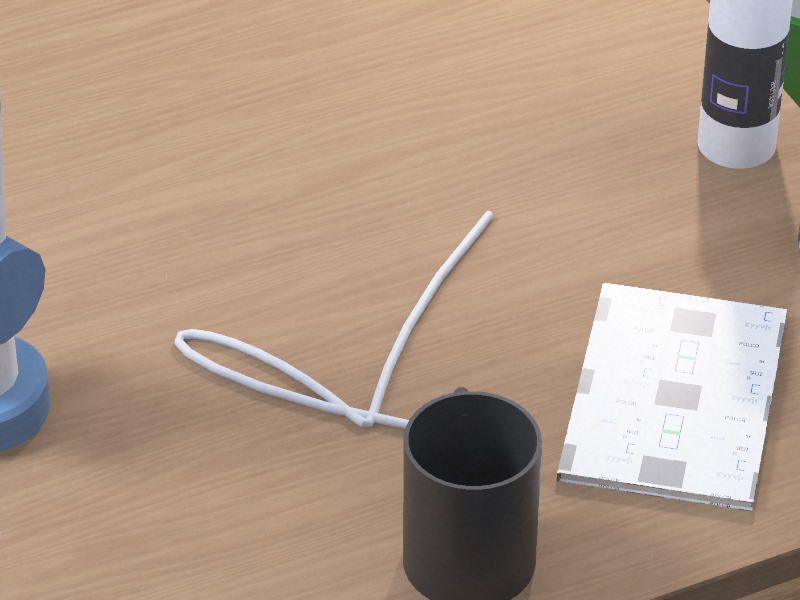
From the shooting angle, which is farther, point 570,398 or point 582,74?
point 582,74

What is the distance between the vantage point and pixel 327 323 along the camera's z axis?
7.236 feet

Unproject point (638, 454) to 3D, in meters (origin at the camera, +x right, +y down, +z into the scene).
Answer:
(0.163, 0.105, 2.098)

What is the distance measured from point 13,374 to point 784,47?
62.1 centimetres

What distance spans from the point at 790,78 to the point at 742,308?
1147 millimetres

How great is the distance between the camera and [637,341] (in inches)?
85.83

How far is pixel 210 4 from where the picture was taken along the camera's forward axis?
8.140 feet

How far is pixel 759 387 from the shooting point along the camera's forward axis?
7.042 feet

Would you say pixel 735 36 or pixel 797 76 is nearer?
pixel 735 36

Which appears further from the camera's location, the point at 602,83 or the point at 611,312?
the point at 602,83

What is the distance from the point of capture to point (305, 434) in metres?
2.123

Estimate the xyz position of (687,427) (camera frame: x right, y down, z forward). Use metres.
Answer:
(0.198, 0.088, 2.117)

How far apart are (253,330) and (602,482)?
286 millimetres

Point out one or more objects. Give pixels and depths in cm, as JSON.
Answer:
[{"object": "mug", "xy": [471, 521], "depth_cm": 194.9}]

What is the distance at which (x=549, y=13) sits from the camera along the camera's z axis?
2.474m

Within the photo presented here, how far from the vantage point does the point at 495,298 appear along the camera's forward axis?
7.302ft

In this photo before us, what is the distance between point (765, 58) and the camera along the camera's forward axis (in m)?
2.264

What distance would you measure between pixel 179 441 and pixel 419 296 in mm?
222
